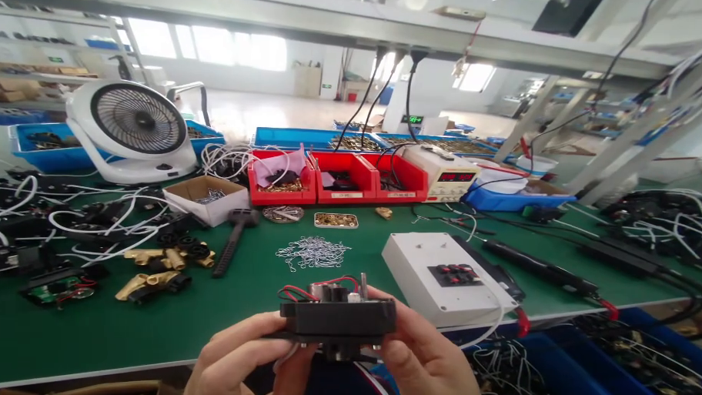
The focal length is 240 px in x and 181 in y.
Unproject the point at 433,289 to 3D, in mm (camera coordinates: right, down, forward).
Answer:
(117, 173, 334)

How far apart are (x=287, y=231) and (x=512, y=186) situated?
642 millimetres

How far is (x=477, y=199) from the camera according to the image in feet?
2.528

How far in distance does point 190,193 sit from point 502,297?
2.210 feet

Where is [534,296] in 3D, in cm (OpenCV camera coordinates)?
(34.3, 24.7, 45.6)

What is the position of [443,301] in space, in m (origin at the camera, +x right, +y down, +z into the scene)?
(0.124, 0.185, 0.311)

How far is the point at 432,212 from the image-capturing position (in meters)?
0.715

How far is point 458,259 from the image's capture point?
0.407 m

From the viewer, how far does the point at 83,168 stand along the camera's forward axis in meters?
0.608

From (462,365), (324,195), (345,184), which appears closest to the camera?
(462,365)

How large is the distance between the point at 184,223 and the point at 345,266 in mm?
341

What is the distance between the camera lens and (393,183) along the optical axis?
0.824 m

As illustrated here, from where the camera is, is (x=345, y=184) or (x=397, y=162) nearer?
(x=345, y=184)

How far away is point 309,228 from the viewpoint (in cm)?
54.7

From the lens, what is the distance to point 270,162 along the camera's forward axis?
26.73 inches

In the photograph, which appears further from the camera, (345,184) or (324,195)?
(345,184)

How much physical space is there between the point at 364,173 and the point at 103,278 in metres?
0.619

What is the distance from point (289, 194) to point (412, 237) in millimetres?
326

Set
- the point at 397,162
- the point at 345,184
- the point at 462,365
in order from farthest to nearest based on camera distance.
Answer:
the point at 397,162, the point at 345,184, the point at 462,365

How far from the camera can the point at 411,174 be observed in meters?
0.767

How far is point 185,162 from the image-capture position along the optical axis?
2.420 feet

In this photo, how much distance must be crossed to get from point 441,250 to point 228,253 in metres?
0.379

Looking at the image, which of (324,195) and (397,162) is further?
(397,162)
